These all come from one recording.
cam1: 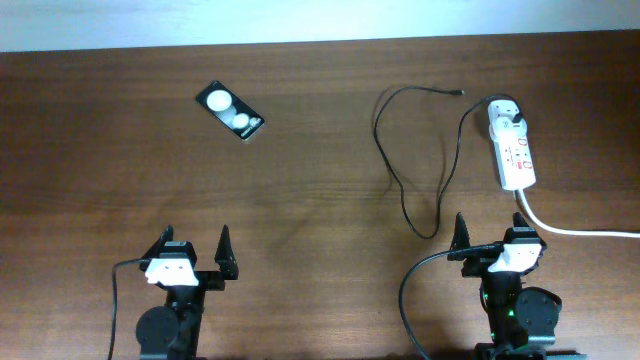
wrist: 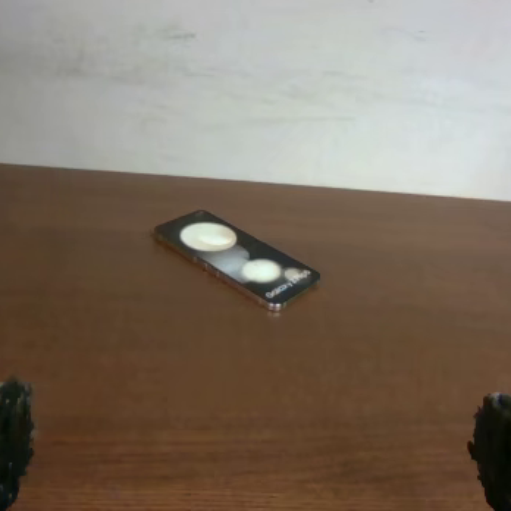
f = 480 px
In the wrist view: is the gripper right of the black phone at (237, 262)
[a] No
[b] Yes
b
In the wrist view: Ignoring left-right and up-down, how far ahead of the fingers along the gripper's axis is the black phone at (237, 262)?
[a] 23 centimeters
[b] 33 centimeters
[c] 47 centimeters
b
